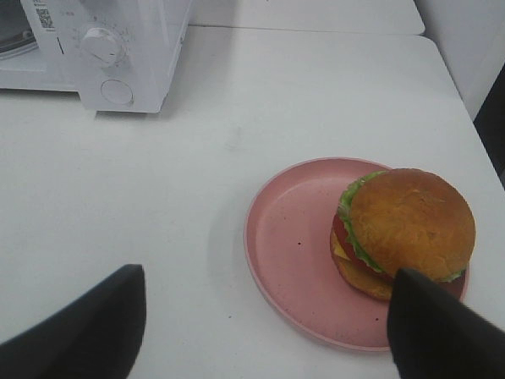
Laterally, the burger located at column 406, row 233 lies away from the gripper tips by 11 cm to the right.
Looking down the gripper's axis, the fingertips are behind the pink plate located at column 288, row 245 by 26 cm.
The axial distance from the jaws to the burger located at column 406, row 233 is 19 cm.
Relative to my fingers, the pink plate located at column 288, row 245 is on my right.
